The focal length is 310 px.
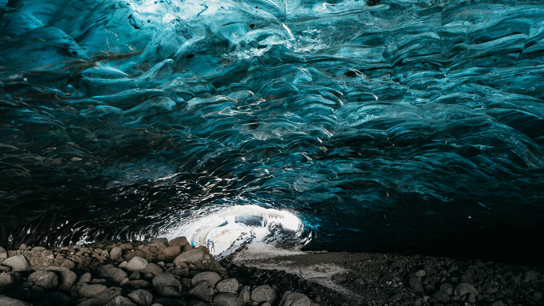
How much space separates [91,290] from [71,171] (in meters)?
2.16

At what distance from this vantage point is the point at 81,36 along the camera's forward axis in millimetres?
2893

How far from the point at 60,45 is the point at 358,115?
11.5ft

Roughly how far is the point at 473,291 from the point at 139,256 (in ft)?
23.0

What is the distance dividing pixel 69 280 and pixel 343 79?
4848mm

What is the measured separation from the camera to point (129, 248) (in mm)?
8485

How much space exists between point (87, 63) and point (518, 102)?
4.89m

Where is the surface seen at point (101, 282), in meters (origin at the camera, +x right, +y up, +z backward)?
(-2.62, -2.00, -4.99)

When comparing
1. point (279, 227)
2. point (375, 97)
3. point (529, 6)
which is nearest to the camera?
point (529, 6)

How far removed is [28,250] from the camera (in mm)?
6656

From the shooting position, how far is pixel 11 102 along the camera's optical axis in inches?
141

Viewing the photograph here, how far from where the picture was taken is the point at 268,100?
13.3ft

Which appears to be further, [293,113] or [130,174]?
[130,174]

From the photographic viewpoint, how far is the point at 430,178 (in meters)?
6.08

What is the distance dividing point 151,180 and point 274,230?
10.4m

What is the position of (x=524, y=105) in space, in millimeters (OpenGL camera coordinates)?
(3145, 586, -3708)

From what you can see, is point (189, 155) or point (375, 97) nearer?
point (375, 97)

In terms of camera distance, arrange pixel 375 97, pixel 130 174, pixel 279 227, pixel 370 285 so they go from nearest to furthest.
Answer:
pixel 375 97 < pixel 130 174 < pixel 370 285 < pixel 279 227

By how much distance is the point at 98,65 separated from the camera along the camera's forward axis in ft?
10.4

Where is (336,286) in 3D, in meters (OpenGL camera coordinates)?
(1.76, -3.62, -8.49)

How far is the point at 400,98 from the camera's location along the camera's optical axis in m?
3.97

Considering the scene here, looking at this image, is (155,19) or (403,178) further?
(403,178)

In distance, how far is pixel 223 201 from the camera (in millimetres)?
9227
